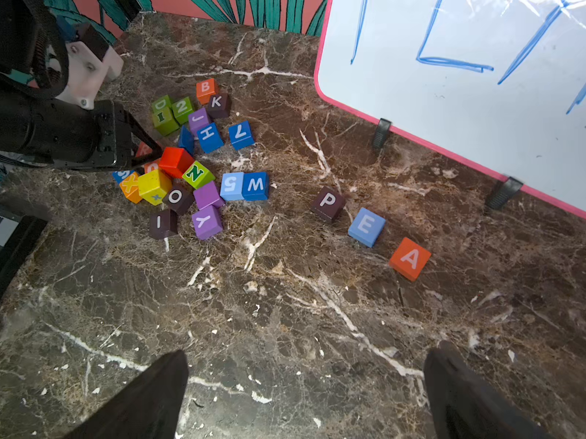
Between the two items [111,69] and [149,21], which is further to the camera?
[149,21]

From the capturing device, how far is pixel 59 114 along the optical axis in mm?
245

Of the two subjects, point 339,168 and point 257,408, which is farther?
point 339,168

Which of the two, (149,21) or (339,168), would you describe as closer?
(339,168)

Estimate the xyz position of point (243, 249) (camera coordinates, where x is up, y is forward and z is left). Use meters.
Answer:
(-0.034, 0.300, 0.060)

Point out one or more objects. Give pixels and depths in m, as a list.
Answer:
- block (409, 258): 0.243 m

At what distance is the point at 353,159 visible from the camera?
1.029ft

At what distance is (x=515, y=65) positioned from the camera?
20.8cm

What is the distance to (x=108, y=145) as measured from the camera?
0.278m

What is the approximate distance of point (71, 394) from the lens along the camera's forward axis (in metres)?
0.280

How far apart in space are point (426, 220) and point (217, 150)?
29.0 cm

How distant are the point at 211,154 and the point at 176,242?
0.419 feet

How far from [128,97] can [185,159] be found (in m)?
0.220

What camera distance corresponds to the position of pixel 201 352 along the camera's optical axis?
0.876 feet

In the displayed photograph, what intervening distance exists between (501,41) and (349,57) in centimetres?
14.0

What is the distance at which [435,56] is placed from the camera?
23.8 cm

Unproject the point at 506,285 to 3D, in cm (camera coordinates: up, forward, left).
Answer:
(-6.0, 23.0, -20.7)

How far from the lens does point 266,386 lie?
24.2 centimetres
